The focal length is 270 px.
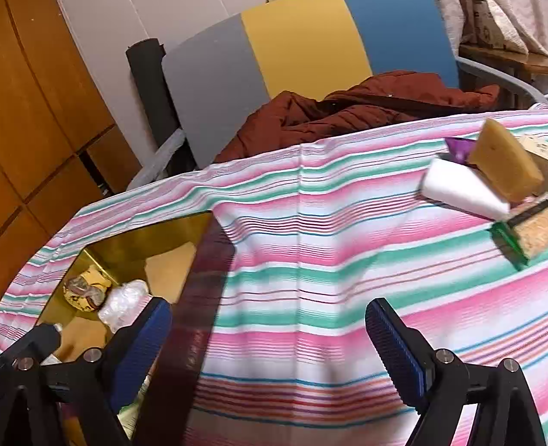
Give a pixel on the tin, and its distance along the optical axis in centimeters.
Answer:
(148, 237), 30.8 centimeters

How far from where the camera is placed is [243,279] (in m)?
0.241

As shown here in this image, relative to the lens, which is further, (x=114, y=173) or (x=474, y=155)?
(x=114, y=173)

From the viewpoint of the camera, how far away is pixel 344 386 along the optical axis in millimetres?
146

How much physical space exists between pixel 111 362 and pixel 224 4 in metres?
1.288

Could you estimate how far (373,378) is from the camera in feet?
0.461

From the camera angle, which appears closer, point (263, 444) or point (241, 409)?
point (263, 444)

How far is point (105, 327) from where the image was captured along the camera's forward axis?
233mm

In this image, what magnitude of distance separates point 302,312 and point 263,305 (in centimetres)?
3.4

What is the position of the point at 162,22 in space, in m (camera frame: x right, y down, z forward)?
(-0.515, -0.941, 0.891)

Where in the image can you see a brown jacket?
(354, 108)

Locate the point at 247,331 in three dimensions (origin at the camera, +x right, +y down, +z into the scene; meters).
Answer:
(-0.021, 0.085, 0.196)

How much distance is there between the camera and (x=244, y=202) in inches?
13.49

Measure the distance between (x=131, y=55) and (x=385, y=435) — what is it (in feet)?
4.551

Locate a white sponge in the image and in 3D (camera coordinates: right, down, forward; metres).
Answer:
[462,188], at (0.182, -0.033, 0.208)

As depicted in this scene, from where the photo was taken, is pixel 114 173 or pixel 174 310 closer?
pixel 174 310

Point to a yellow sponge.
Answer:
[503,164]

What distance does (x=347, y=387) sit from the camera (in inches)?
5.70

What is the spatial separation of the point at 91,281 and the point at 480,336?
419 millimetres

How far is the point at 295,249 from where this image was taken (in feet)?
0.825

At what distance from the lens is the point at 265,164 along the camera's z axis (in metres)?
0.410
